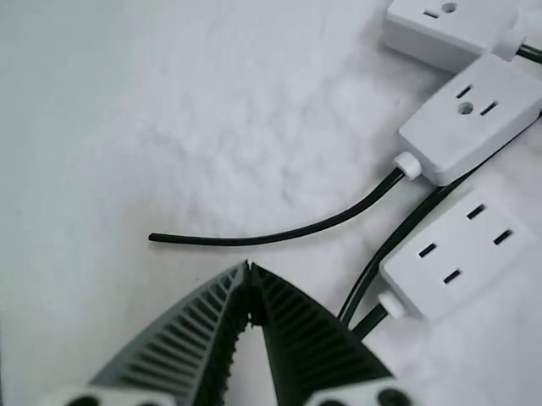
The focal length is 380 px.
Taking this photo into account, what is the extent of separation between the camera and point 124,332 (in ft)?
0.62

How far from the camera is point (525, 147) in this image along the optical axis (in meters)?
0.16

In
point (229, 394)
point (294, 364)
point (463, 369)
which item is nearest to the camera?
point (294, 364)

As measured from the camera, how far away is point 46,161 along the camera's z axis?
0.793 feet

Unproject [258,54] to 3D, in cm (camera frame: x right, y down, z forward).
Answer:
(-0.7, -8.2, 21.2)

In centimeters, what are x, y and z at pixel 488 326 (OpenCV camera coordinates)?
(8.0, 4.6, 14.2)

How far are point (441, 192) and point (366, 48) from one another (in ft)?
0.27

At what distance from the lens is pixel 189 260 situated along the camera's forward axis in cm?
19.0

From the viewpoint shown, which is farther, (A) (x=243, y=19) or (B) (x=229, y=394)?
(A) (x=243, y=19)

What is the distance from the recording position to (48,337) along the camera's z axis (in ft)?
0.67

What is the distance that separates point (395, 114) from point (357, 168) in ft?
0.10

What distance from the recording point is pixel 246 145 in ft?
0.65

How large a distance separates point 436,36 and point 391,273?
101 millimetres

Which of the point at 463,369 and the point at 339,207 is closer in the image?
the point at 463,369

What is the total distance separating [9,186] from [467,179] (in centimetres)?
26.4

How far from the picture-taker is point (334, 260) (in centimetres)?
16.7

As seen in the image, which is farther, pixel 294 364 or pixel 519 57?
pixel 519 57

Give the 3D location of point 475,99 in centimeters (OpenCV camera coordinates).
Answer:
(7.8, -3.9, 14.7)

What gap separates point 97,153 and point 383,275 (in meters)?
0.18

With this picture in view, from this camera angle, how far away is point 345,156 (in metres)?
0.18

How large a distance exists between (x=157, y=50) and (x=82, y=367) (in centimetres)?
18.5

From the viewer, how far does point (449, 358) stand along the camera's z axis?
0.470 ft

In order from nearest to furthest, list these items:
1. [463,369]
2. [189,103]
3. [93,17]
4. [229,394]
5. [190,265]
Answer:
[463,369] → [229,394] → [190,265] → [189,103] → [93,17]
